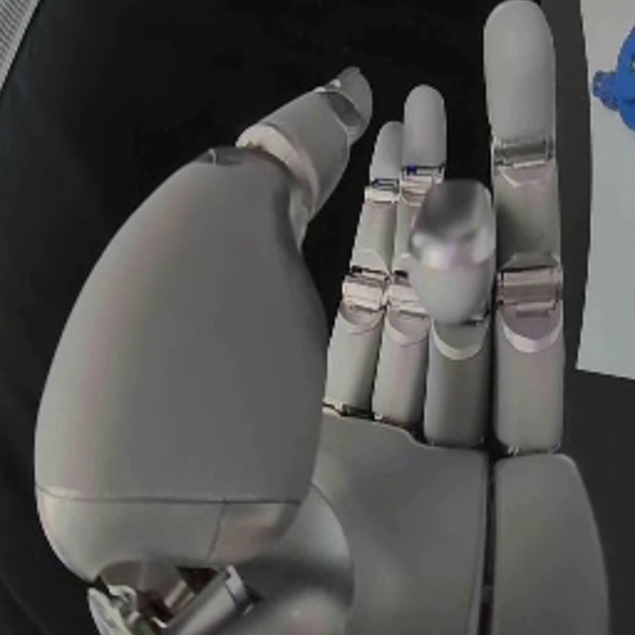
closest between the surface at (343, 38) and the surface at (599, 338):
the surface at (599, 338)
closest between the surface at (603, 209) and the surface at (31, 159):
the surface at (603, 209)
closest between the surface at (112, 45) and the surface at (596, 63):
the surface at (596, 63)
